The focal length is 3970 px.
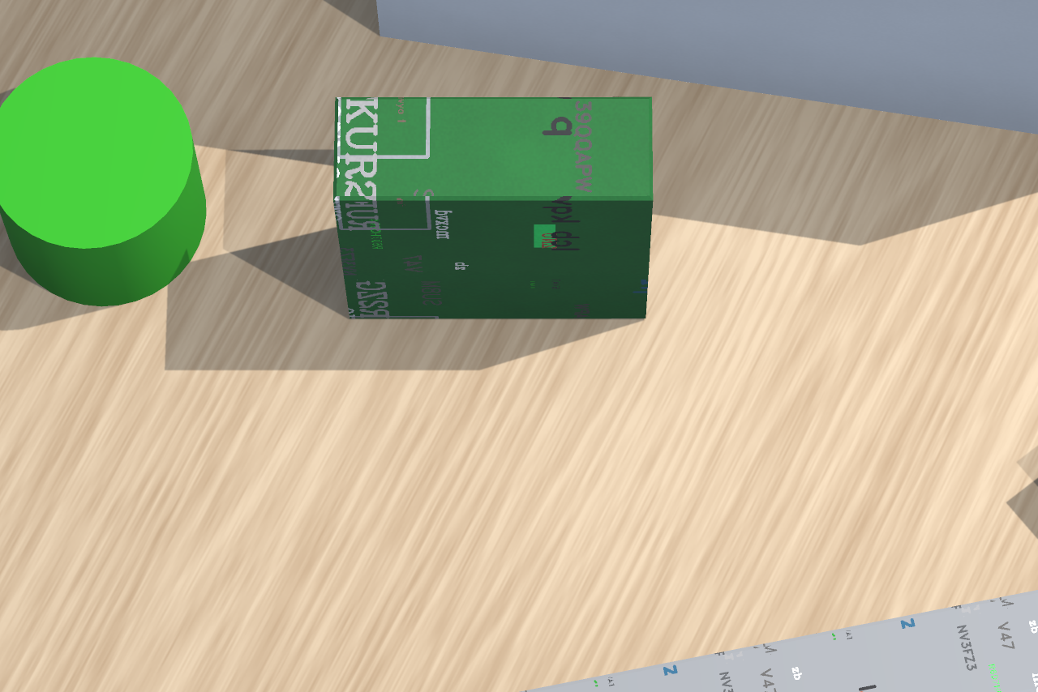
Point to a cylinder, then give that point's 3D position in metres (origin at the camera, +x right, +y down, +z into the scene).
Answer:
(99, 181), at (-0.100, -0.039, 0.950)

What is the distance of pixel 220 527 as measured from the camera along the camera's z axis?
96.1 cm

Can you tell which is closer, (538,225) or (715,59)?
(538,225)

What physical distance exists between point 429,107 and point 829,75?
0.395 feet

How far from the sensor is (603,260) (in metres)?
0.940

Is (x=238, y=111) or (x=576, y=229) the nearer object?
(x=576, y=229)

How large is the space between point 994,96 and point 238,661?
231mm

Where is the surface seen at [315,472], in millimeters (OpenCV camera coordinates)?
(-49, 31, 965)

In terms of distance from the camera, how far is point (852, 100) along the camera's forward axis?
0.993 metres

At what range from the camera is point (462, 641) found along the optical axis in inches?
37.42

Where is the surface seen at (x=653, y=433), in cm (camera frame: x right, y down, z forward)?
(3.3, 2.1, 96.8)

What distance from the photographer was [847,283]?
981 mm

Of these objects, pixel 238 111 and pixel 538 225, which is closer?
pixel 538 225

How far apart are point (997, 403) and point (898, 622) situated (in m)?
0.074

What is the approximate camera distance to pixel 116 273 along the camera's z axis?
0.961 m

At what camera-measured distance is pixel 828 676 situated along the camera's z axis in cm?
91.9

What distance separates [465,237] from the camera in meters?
0.926

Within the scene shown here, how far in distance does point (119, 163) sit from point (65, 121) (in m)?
0.017
